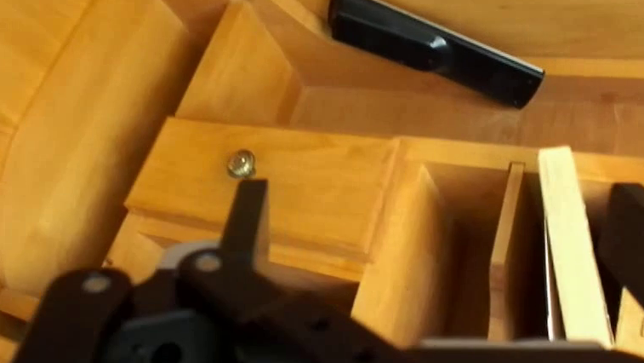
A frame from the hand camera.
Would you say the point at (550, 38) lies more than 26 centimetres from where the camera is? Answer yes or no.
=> yes
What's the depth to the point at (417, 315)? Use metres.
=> The point at (417, 315) lies at roughly 0.439 metres from the camera.
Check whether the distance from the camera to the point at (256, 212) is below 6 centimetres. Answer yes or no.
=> no
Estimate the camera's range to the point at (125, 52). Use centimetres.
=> From where the picture was taken, the point at (125, 52) is about 60.1 centimetres away.
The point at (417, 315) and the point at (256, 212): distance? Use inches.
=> The point at (256, 212) lies at a distance from the point at (417, 315) of about 12.7 inches.
